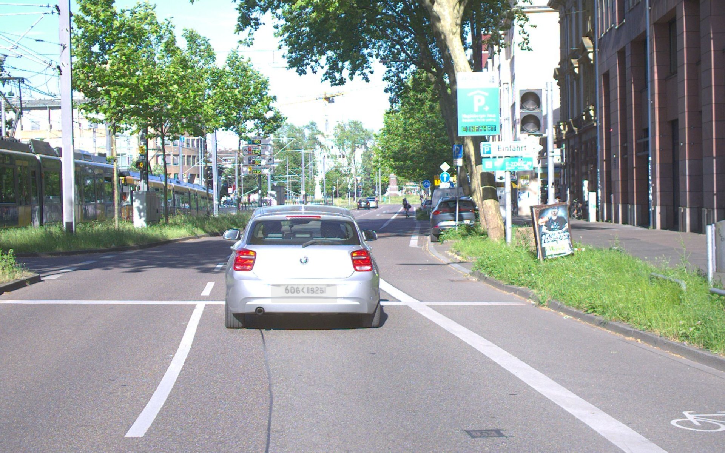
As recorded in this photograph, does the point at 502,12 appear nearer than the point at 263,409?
No

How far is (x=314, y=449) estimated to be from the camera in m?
8.07

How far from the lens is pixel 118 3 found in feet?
137

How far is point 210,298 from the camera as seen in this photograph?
19.2 meters

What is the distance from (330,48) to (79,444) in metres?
50.5

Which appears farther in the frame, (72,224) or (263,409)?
(72,224)

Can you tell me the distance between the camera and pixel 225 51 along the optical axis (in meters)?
59.8

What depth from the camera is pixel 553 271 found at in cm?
2014

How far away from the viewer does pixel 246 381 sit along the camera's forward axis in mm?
10834

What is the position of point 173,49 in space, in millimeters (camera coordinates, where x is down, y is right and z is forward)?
(-6821, -7418, 51407)

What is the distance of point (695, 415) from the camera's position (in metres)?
9.31

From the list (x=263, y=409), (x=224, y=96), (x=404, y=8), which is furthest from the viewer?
(x=224, y=96)

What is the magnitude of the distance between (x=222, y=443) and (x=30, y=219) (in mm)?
34151

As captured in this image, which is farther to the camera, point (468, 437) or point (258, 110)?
point (258, 110)

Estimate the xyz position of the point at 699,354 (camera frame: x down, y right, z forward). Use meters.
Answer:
(1.23, 3.19, 12.14)

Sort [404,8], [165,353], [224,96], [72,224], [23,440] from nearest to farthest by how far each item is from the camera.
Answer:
1. [23,440]
2. [165,353]
3. [72,224]
4. [404,8]
5. [224,96]

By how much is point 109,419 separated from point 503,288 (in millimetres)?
13157

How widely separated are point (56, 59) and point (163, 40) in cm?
1295

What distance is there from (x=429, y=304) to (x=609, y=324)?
12.6 feet

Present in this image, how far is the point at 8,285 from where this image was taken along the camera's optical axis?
20.0 meters

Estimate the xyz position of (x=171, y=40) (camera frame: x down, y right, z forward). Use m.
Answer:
(-7.08, -7.39, 50.82)

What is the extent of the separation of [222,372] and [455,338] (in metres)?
3.40

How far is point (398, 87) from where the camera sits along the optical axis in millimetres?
71069
